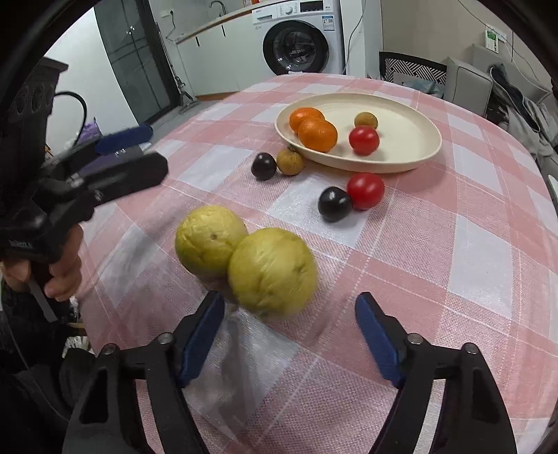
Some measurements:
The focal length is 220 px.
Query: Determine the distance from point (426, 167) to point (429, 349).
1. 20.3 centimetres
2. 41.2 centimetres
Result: 1. 20.3 centimetres
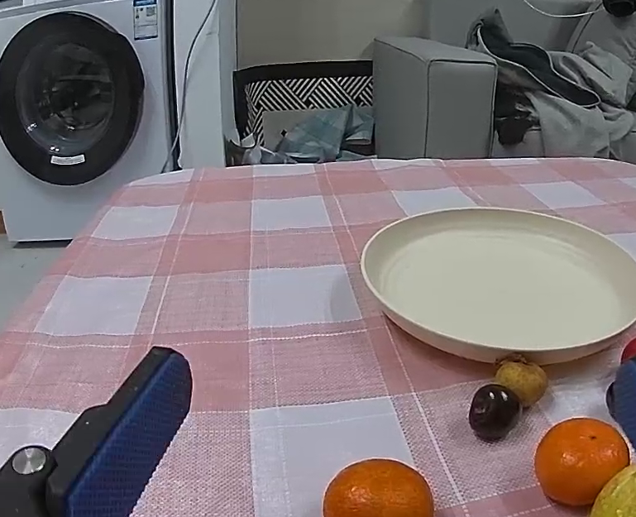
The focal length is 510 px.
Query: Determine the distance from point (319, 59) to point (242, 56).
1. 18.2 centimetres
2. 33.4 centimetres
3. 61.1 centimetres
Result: 2. 33.4 centimetres
